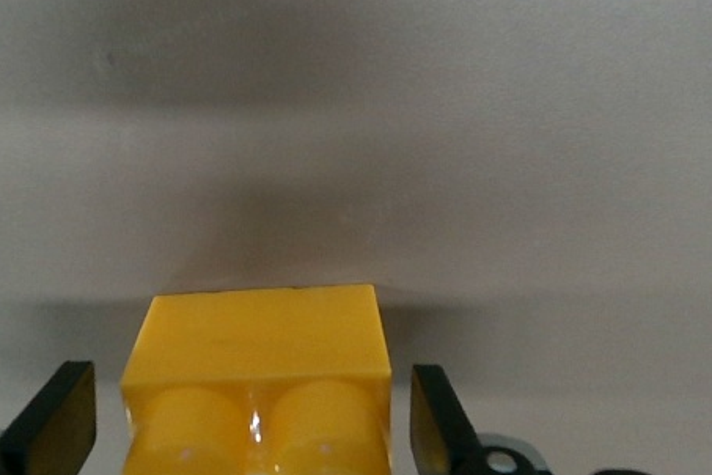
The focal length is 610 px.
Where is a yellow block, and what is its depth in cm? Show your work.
Pixel: (244, 382)
Endpoints: (127, 405), (389, 403)
Span in the image = √((389 - 127)² + (405 - 403)²) = 262 px
Physical span ≈ 5.9 cm
Depth = focal length · physical span / span in the image = 610 · 5.9 / 262 = 13.7 cm
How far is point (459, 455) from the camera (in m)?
0.114
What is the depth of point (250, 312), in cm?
16.1
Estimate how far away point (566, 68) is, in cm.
15.1
